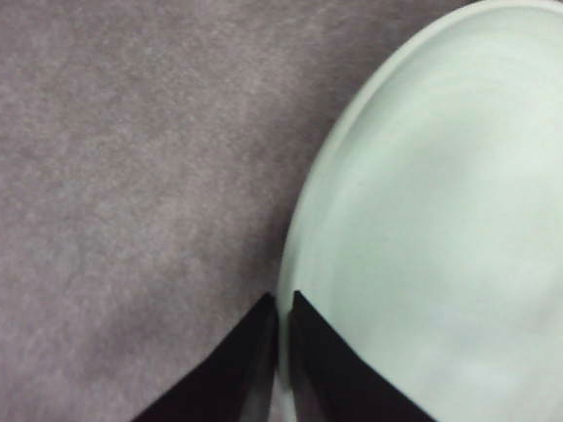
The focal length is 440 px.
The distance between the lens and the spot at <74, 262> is 16 centimeters.
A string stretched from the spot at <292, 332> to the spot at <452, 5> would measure 16 centimeters.
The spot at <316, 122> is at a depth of 17 centimeters.
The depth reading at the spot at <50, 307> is 15 centimeters.
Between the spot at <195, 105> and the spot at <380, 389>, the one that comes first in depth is the spot at <380, 389>.
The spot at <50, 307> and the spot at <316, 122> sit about 12 centimeters from each other.
